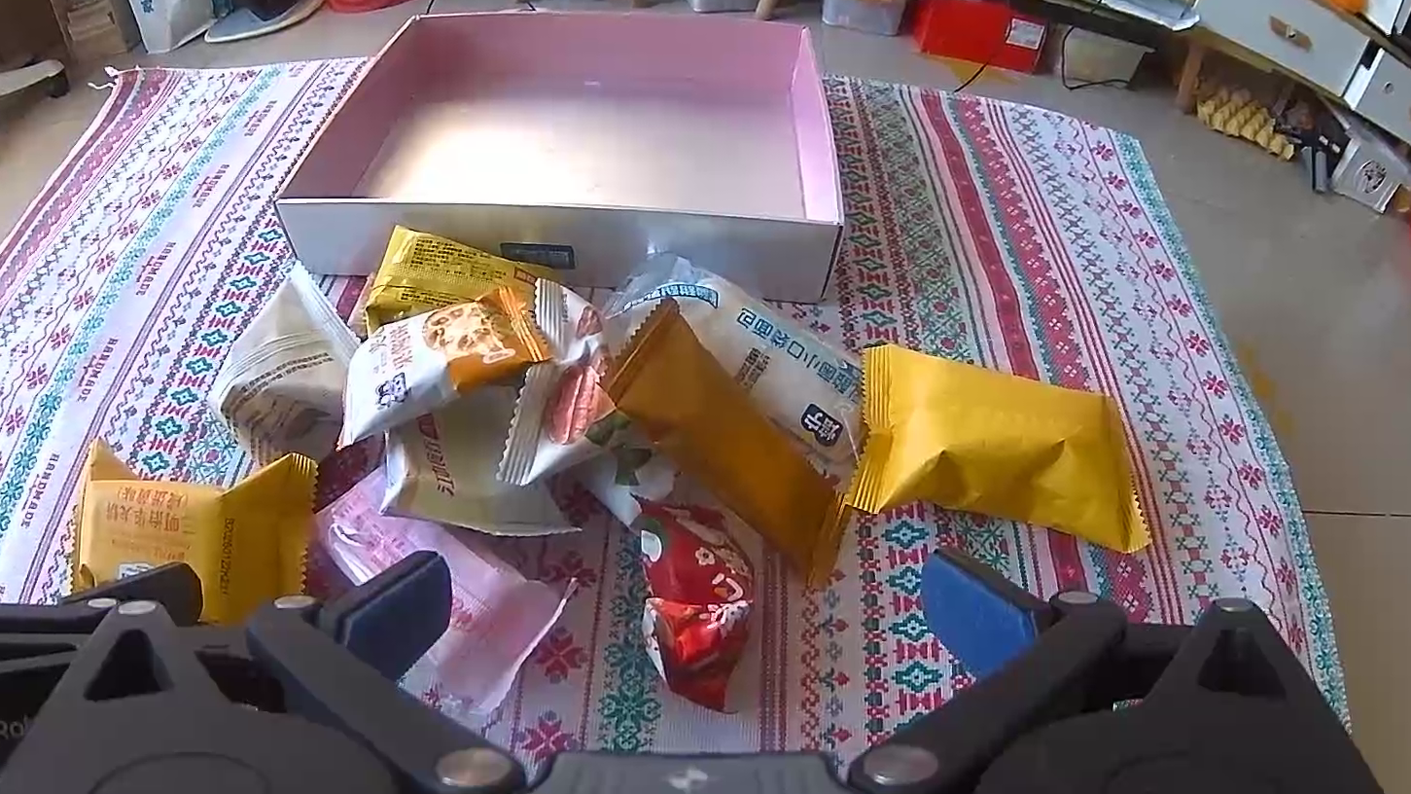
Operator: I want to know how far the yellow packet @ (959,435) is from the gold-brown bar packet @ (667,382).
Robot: 10.2 cm
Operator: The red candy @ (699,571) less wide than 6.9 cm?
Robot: yep
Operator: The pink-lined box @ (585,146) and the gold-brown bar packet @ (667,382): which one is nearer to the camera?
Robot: the gold-brown bar packet
